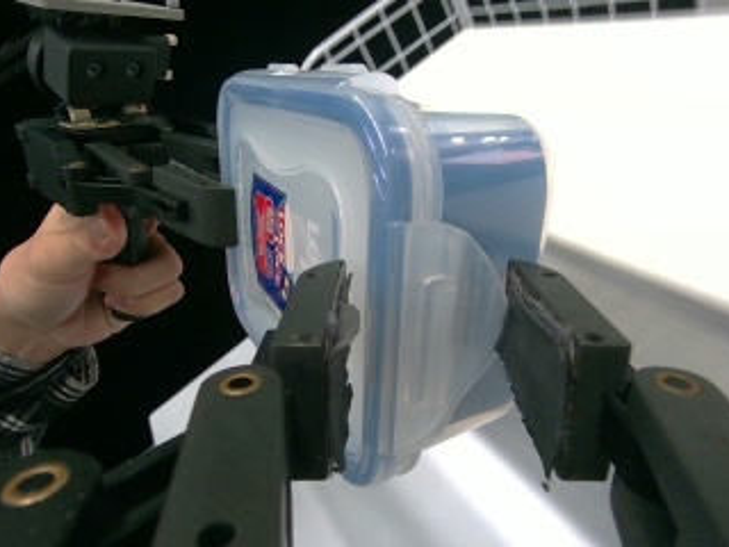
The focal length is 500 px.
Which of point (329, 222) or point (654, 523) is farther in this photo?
point (329, 222)

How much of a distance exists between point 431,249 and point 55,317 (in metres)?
0.26

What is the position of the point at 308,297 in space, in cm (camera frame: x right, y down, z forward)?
(-0.9, 0.4, 8.3)

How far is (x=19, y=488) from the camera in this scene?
0.176 ft

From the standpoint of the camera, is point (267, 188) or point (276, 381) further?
point (267, 188)

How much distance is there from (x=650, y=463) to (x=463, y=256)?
0.155 feet

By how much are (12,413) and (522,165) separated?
13.90 inches

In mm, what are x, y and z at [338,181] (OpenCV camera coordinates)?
(-5, -19, 105)

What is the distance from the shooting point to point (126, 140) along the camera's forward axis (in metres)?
0.24

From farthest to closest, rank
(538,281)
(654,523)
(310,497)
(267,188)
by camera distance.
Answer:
1. (310,497)
2. (267,188)
3. (538,281)
4. (654,523)

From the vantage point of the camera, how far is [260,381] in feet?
0.22

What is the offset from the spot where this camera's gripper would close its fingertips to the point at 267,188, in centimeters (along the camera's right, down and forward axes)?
(-4.5, -3.5, 5.2)

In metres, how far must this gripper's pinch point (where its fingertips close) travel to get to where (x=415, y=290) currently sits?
0.02

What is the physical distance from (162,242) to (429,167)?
22.2 centimetres

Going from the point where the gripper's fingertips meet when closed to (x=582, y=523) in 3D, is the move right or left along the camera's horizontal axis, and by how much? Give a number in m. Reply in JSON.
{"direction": "right", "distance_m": 0.116}

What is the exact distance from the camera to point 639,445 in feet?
0.21

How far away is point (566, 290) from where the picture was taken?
3.37 inches

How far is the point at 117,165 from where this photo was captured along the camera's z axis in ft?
0.68

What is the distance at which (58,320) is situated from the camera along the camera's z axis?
278 millimetres

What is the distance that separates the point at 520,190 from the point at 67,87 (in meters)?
0.22

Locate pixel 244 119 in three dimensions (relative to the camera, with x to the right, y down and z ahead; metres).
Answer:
(-0.040, -0.052, 0.168)

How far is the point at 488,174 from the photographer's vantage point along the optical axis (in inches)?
3.74

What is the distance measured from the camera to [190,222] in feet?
0.64

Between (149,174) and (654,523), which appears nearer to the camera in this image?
(654,523)

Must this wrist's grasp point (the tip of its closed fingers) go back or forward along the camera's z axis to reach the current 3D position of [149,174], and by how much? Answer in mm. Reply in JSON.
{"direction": "forward", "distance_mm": 92}

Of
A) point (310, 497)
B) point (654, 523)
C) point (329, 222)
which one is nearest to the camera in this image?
point (654, 523)

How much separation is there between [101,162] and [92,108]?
0.137 feet
